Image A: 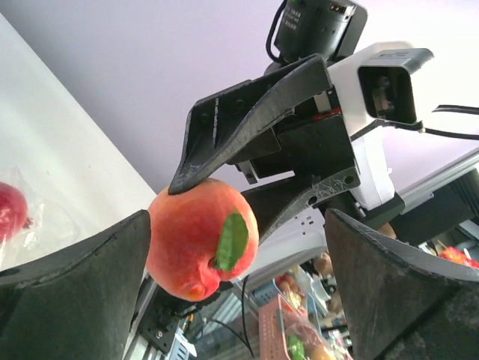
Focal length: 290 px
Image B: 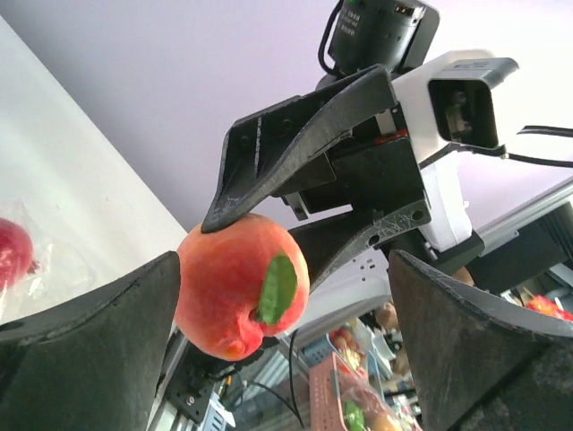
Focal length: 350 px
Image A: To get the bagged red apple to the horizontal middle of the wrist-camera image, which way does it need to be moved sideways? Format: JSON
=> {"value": "right"}
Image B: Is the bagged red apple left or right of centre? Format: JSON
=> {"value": "left"}
